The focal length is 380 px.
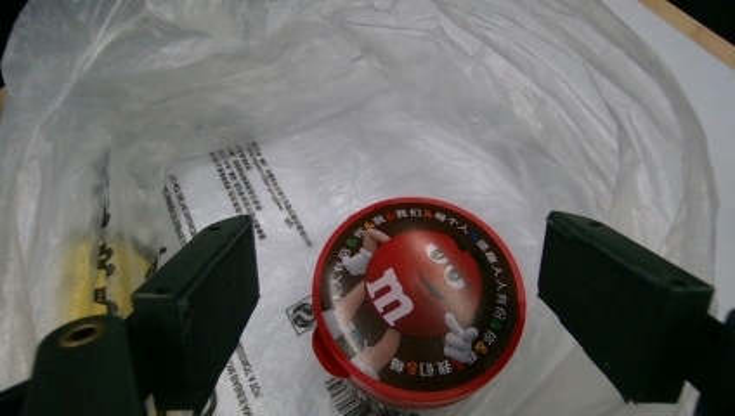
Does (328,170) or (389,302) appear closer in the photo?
(389,302)

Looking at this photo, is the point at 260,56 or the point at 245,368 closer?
the point at 245,368

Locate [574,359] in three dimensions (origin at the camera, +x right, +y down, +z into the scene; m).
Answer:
(0.092, 0.067, 0.167)

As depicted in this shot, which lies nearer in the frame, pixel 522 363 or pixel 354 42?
pixel 522 363

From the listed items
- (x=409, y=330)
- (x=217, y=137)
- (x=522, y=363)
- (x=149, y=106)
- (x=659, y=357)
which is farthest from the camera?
(x=217, y=137)

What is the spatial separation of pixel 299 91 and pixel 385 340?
17.4 cm

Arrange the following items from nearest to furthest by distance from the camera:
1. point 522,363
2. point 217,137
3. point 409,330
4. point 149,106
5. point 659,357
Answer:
point 659,357 → point 409,330 → point 522,363 → point 149,106 → point 217,137

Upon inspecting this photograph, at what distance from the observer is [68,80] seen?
0.17m

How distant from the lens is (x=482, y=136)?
232mm

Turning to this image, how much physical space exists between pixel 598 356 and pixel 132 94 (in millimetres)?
225

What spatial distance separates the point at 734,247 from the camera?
0.675 feet

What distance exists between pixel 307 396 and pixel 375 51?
17.7 cm

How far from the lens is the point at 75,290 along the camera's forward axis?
0.502 feet

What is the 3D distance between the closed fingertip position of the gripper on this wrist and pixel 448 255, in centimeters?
1.8

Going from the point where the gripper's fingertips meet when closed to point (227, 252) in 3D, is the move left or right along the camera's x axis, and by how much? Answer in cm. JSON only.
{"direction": "left", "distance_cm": 3.7}

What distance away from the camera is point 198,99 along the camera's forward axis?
21.5cm

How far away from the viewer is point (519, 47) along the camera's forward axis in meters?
0.17

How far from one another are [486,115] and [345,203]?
92 millimetres

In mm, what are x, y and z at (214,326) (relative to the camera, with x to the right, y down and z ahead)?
(-28, 22, 70)

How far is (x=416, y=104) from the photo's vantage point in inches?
9.30

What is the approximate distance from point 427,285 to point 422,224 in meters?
0.02

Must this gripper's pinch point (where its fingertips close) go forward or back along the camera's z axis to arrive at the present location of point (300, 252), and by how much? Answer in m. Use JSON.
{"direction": "forward", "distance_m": 0.086}

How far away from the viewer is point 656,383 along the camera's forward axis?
0.221 ft

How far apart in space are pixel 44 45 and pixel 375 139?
0.17 meters

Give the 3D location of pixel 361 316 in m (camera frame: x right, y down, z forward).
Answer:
(-0.002, 0.030, 0.105)

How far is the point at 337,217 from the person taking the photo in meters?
0.21

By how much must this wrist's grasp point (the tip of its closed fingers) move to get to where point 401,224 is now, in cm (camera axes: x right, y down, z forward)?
(0.2, -0.1, 0.9)
